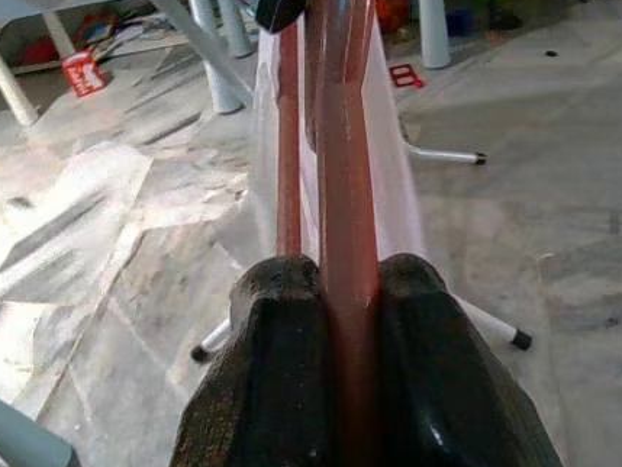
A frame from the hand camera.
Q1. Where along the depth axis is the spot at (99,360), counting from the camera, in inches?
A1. 45.5 in

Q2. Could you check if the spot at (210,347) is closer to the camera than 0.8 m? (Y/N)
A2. N

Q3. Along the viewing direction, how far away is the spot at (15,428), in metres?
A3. 0.938 m

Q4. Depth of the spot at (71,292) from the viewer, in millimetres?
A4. 1332 mm

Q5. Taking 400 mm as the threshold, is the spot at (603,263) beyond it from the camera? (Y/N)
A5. Y

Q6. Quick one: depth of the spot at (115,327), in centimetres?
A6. 121.4 cm

